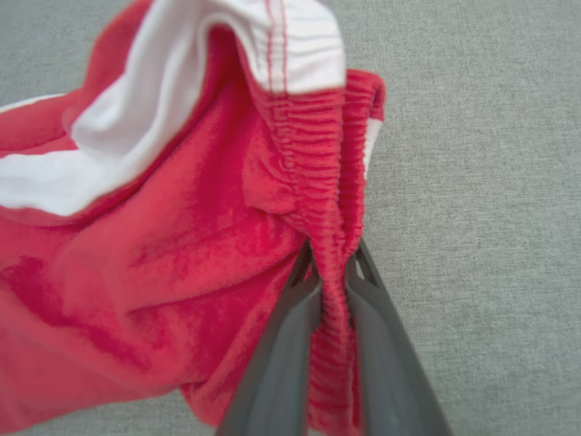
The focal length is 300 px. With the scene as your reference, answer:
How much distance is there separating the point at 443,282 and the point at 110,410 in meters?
0.155

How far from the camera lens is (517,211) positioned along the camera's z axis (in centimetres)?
12.8

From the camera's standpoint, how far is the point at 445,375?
4.47 inches

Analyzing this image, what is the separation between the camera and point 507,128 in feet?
0.463

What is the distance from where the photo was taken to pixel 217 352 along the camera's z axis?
124mm

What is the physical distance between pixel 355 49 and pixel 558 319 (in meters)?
0.170

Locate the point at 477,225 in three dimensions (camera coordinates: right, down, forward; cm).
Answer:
(8.6, 0.4, 12.8)

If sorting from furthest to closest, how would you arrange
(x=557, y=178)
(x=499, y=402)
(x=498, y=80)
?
(x=498, y=80) → (x=557, y=178) → (x=499, y=402)

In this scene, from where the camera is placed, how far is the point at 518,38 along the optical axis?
15.9 cm

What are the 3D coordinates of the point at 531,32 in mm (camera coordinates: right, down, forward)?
(145, -112, 160)

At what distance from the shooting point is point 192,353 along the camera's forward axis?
0.417 feet

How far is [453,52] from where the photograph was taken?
0.161m

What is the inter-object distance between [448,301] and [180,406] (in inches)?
4.82

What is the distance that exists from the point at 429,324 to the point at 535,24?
192 mm

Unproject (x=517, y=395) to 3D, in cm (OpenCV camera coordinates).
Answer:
(9.0, 7.1, 10.8)

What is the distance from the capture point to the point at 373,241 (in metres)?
0.132

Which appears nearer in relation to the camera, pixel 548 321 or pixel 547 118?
pixel 548 321

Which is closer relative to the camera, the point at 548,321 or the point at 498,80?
the point at 548,321

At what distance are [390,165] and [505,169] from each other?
0.056m

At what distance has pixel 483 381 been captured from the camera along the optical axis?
11.1 centimetres

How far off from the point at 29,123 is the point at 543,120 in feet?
0.877

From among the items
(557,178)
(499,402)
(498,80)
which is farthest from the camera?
(498,80)
